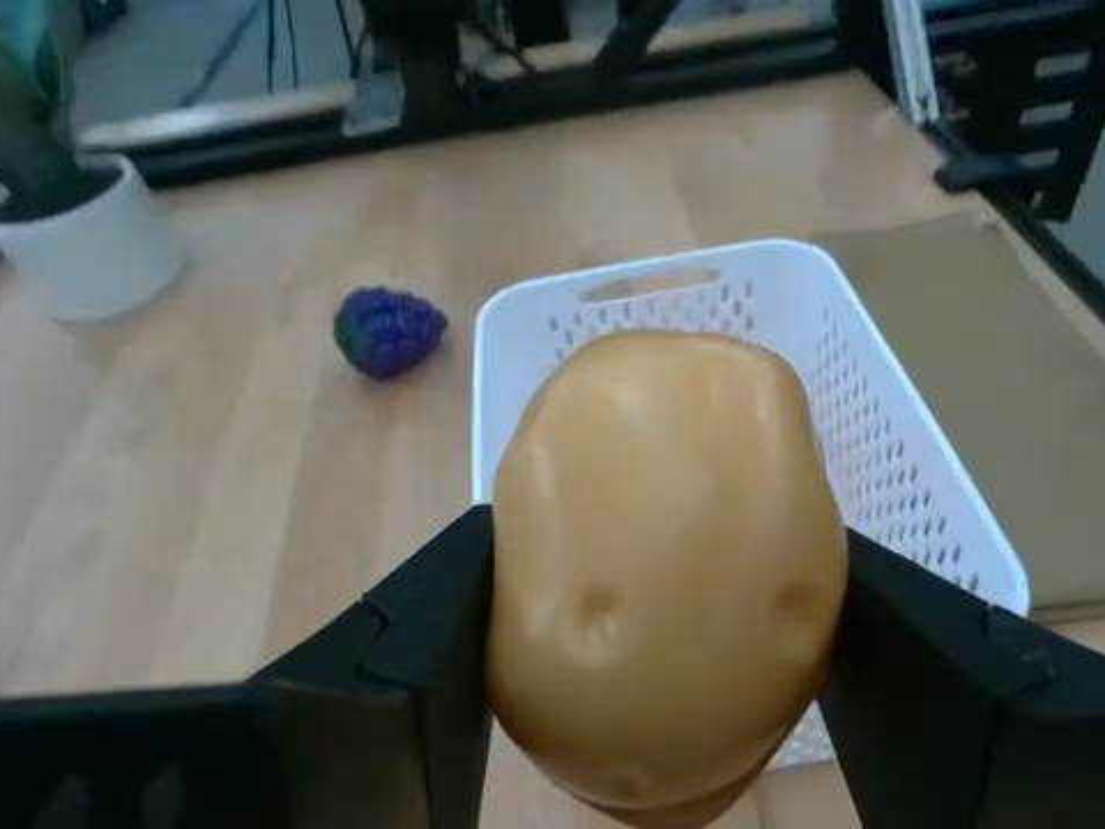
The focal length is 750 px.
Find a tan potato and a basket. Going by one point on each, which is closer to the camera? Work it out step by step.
Tan potato: pixel (671, 542), depth ≈ 7.5 cm
Basket: pixel (763, 291), depth ≈ 32.8 cm
Comparison: 7.5 < 32.8
Closer: tan potato
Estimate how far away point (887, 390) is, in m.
0.26
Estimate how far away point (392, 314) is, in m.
0.40
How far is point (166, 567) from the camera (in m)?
0.35
